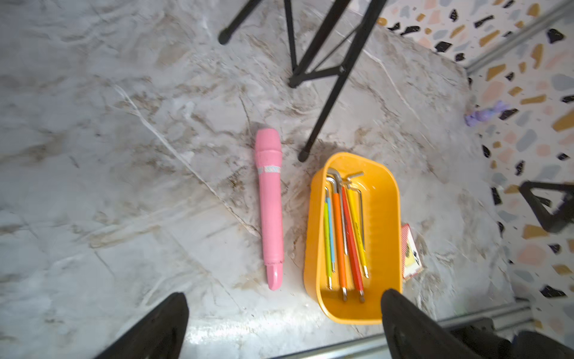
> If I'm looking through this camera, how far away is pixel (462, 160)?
Approximately 584 mm.
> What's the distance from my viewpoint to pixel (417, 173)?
499 mm or so.
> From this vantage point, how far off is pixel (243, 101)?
About 355 mm from the camera.
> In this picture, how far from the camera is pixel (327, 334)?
Its depth is about 336 mm.
